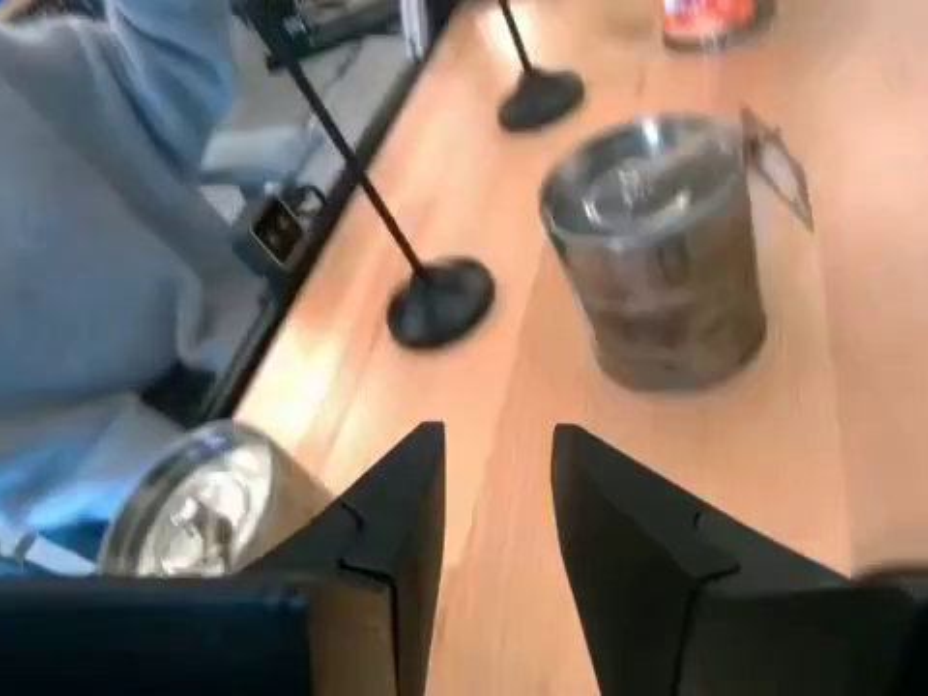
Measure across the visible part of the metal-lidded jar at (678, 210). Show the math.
True size ≈ 11.0 cm
Edges: (643, 120), (740, 368)
Size in pixels = √((740 − 643)² + (368 − 120)²) = 266 px
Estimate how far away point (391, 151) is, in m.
0.548
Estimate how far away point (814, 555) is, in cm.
20.9
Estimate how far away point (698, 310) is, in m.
0.235
